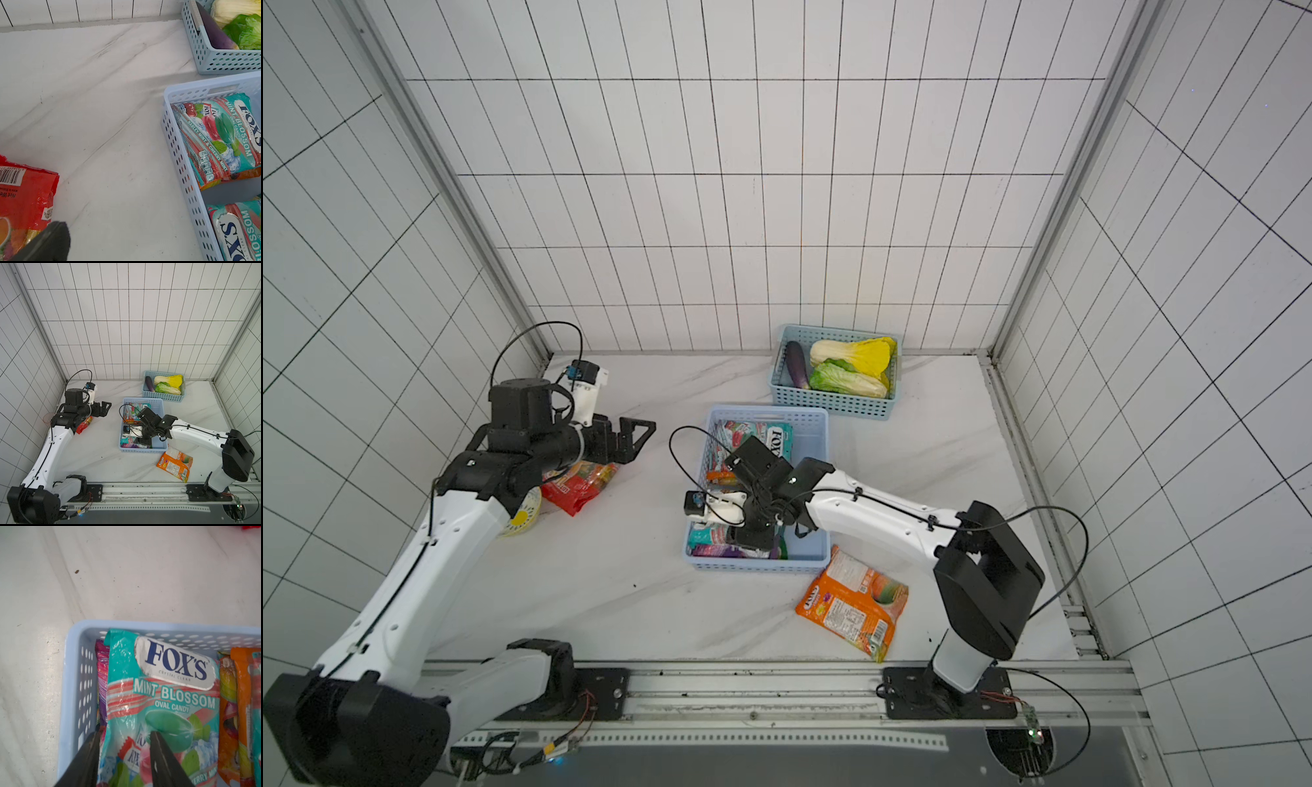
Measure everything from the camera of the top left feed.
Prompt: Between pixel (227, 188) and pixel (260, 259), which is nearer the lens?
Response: pixel (260, 259)

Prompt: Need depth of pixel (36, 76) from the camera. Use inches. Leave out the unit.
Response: 15.7

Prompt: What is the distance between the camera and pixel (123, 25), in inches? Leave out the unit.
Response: 18.5

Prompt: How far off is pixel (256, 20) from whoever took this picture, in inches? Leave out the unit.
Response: 15.5

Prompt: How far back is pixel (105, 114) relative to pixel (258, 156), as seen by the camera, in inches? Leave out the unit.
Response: 2.8

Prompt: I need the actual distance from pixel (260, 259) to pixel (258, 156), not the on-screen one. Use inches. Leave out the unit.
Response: 5.2

